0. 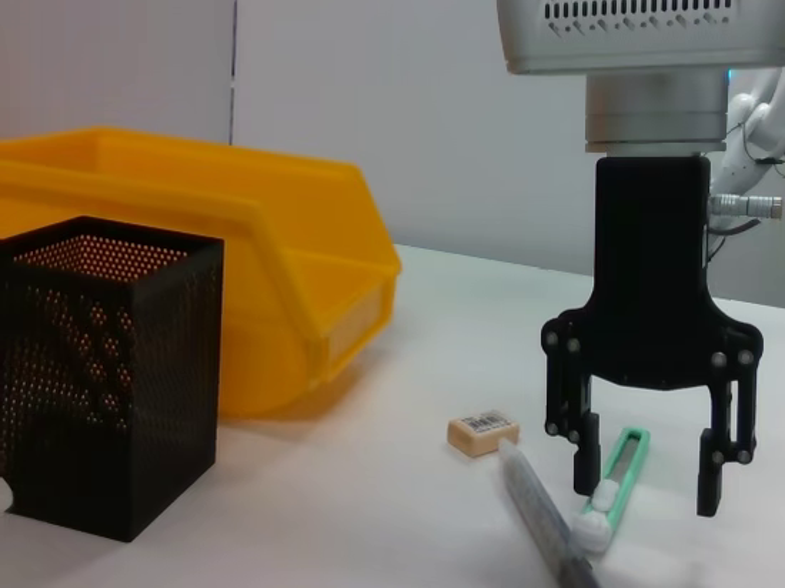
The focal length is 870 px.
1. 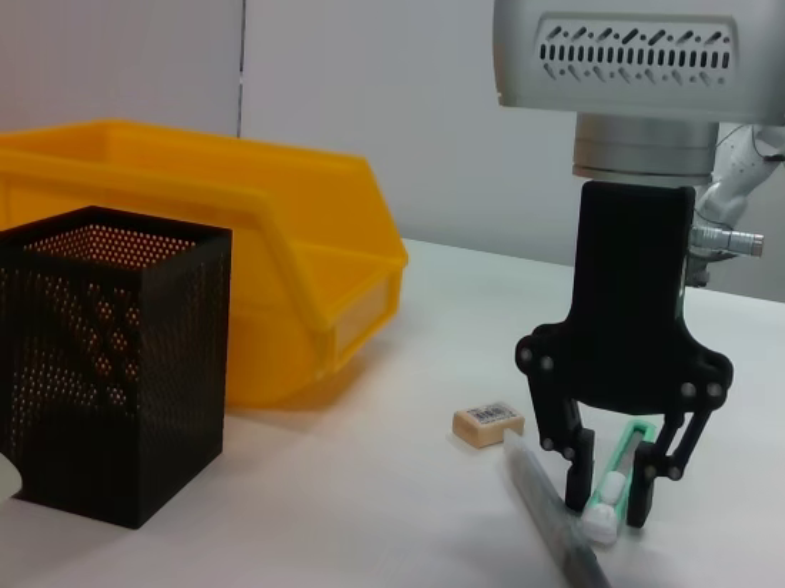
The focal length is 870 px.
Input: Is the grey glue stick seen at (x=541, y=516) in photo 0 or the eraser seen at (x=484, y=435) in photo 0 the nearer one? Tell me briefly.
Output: The grey glue stick is closest.
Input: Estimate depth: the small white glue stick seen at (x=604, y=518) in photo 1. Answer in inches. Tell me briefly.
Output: That's 14.7 inches.
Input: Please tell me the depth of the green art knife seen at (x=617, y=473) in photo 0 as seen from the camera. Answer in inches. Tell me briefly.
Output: Depth: 17.1 inches.
